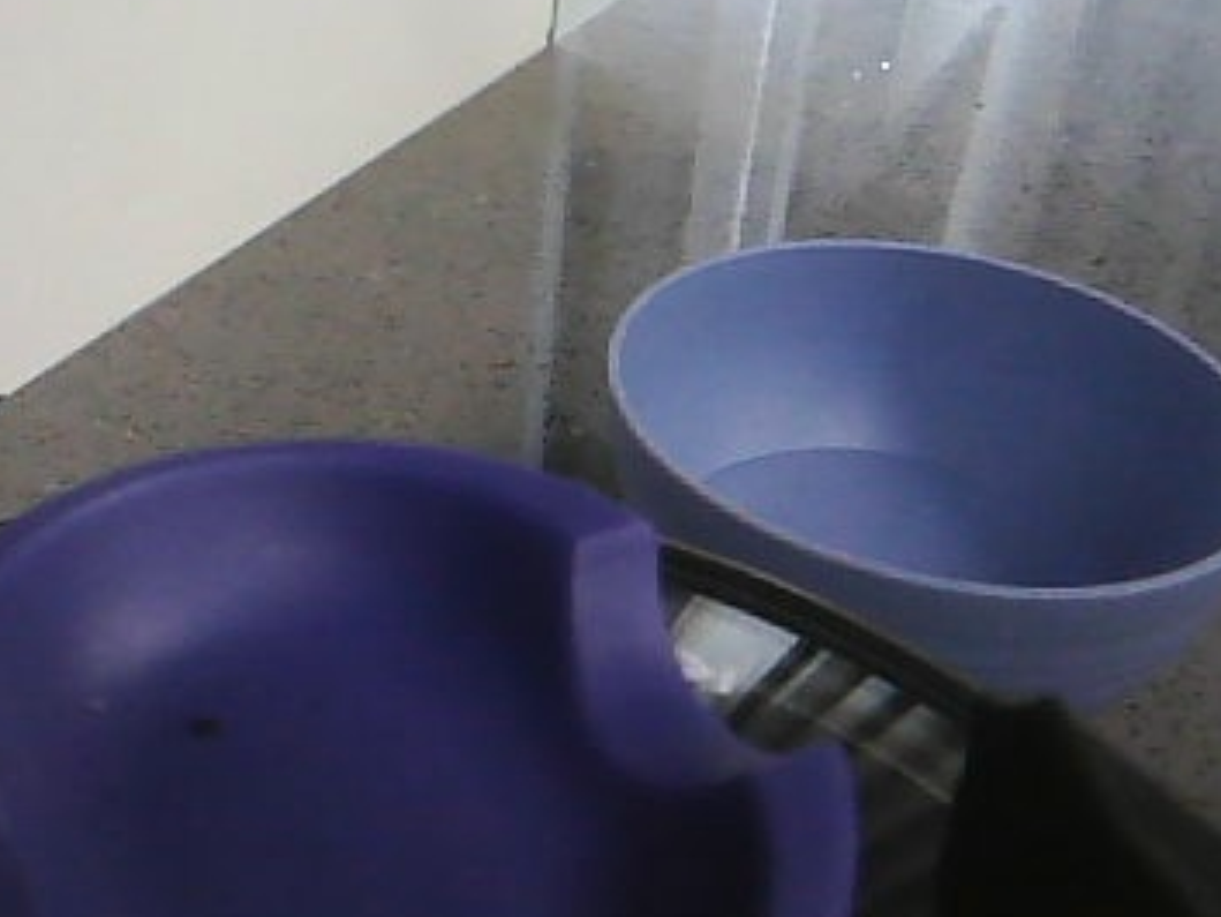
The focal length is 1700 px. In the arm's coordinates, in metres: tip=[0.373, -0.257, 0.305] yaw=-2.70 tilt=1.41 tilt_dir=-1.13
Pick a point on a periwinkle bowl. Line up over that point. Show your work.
Periwinkle bowl: pixel (980, 455)
Going straight down, the gripper lands at: (456, 803)
Gap right in the picture ≈ 0.147 m
Gap up in the picture ≈ 0.293 m
Picture right, in the arm's axes = (cos(yaw), sin(yaw)) = (cos(-2.70), sin(-2.70)) = (-0.904, -0.427)
Picture up, in the arm's axes = (-sin(yaw), cos(yaw)) = (0.427, -0.904)
Move = gap right × picture right + gap up × picture up = 0.147 × (-0.904, -0.427) + 0.293 × (0.427, -0.904) = (-0.008, -0.328) m
Target = tip + move = (0.373, -0.257) + (-0.008, -0.328) = (0.365, -0.585) m
Distance to move = √((-0.008)² + (-0.328)²) = 0.328 m
Lined up already (within 0.02 m)? 0.328 ≥ 0.02, so no
